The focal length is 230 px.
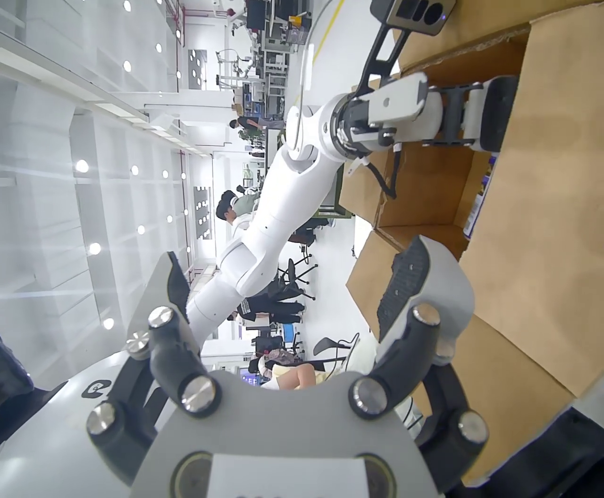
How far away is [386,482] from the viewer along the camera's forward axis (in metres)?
0.04

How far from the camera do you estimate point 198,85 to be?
591.8 centimetres

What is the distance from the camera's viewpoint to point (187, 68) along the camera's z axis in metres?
5.79

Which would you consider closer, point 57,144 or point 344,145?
point 344,145

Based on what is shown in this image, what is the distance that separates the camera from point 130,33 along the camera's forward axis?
13.825ft

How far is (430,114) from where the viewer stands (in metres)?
0.18

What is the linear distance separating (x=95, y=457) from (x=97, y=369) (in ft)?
0.46

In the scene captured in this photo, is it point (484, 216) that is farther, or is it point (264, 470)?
point (484, 216)

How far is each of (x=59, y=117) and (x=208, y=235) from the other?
4.11m

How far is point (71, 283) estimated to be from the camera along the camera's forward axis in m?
3.99

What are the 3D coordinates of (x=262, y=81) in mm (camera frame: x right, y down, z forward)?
(-717, -3891, 5319)

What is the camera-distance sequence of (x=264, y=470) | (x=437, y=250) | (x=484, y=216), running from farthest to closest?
(x=484, y=216) > (x=437, y=250) > (x=264, y=470)

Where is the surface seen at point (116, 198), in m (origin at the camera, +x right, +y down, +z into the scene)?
(-3.762, -0.916, 4.722)

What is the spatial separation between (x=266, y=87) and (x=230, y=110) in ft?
3.55

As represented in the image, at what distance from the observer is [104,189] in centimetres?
443.5

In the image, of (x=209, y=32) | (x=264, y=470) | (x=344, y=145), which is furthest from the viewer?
(x=209, y=32)

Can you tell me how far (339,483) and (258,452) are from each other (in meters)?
0.02

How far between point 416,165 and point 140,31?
22.780 ft

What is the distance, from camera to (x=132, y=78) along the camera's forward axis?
4.56 meters

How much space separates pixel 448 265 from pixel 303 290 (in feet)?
13.42

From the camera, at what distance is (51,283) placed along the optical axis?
3.64m

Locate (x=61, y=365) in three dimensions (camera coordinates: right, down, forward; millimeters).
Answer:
(-4078, 2203, 3667)

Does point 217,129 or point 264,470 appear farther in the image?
point 217,129
